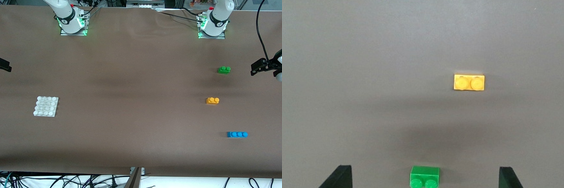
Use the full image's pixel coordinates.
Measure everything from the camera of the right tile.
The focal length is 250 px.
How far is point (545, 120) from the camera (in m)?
0.56
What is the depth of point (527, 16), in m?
0.53
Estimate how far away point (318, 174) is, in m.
0.58
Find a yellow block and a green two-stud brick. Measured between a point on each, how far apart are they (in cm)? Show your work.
Yellow block: pixel (469, 82), depth ≈ 51.1 cm
Green two-stud brick: pixel (425, 178), depth ≈ 54.5 cm
Gap across the image ≈ 22.9 cm
Depth gap = 54.5 - 51.1 = 3.4 cm
Straight-line distance = sqrt(gap across the image^2 + depth gap^2) = sqrt(22.9^2 + 3.4^2) = 23.2 cm
